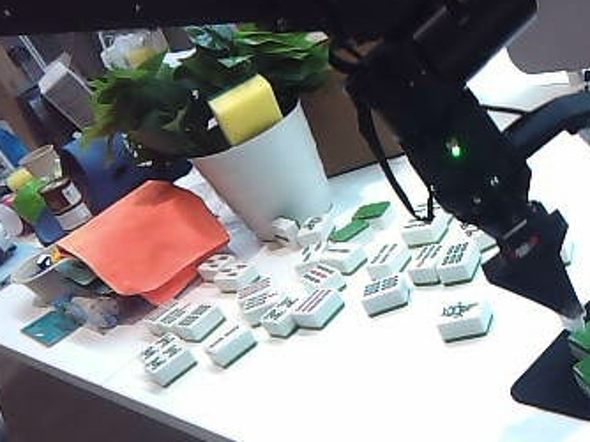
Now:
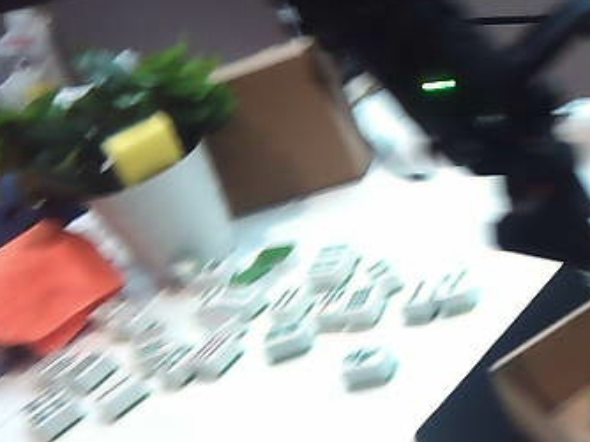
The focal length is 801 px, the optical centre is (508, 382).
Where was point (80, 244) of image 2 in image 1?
[187, 201]
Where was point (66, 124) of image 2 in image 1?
[175, 83]
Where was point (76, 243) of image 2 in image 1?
[184, 199]
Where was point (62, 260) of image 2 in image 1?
[171, 216]
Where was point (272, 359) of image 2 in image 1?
[373, 312]
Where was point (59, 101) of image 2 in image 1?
[167, 61]
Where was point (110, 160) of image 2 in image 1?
[216, 118]
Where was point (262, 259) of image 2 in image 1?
[358, 216]
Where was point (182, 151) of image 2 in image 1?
[283, 110]
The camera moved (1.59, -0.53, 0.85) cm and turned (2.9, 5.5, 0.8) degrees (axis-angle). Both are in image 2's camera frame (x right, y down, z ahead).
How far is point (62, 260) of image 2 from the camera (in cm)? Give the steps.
In image 1: (171, 216)
Lens distortion: small
Corrected for the turn = (171, 216) rotated by (-2.9, -5.5, -0.8) degrees = (78, 257)
Disparity in x = 78 - 62 = 16 px
Pixels from centre = 78 - 508 = -430 px
Depth = (focal length × move right - pixels from centre × move ahead) / disparity = (801 × 1.59 - (-430) × 0.85) / 16 = (1273.59 - (-365.5)) / 16 = 1639.09 / 16 = 102.4 cm
